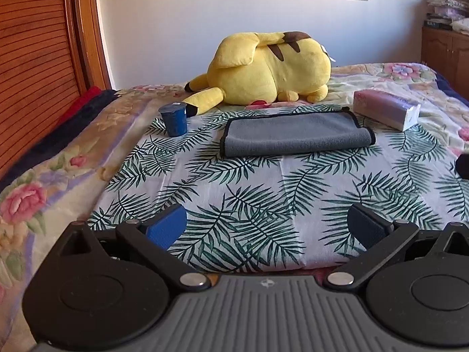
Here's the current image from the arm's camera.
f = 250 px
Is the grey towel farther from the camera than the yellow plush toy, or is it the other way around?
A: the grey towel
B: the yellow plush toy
B
